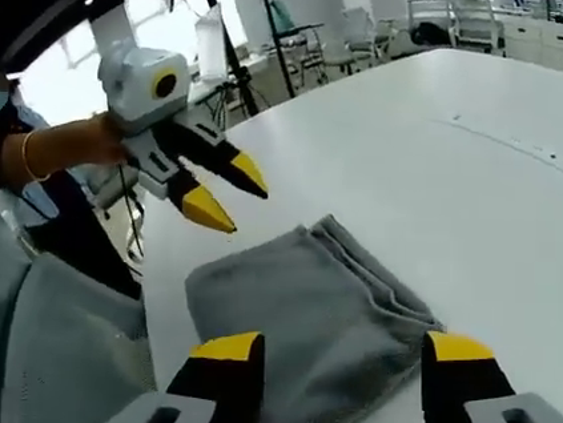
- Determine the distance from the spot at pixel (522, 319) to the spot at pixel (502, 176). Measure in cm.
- 20.9 centimeters
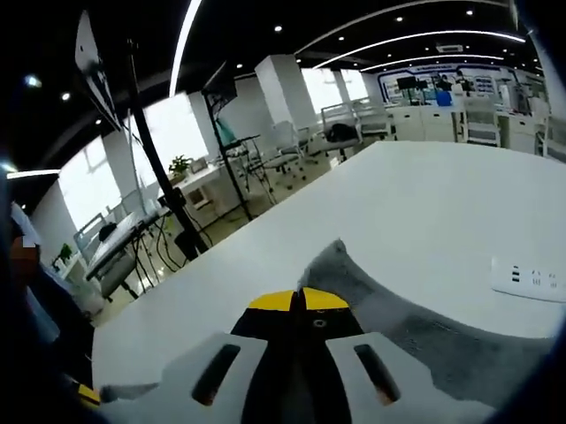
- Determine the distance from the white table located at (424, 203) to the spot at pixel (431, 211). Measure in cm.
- 2.7 centimeters
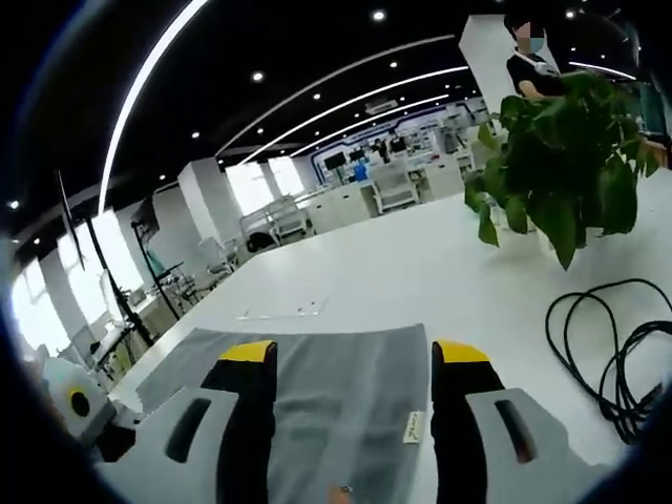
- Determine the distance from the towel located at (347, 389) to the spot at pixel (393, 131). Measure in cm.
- 625.3 centimeters
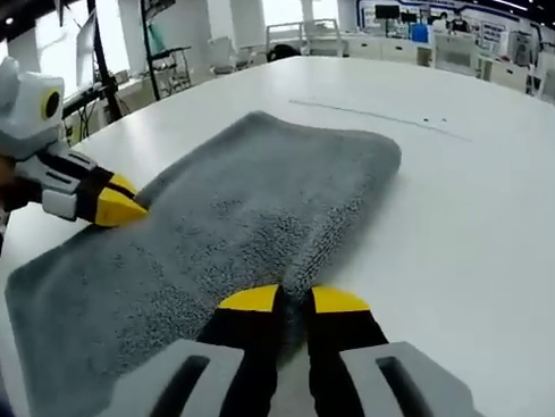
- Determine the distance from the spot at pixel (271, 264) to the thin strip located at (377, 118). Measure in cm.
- 26.8 centimeters
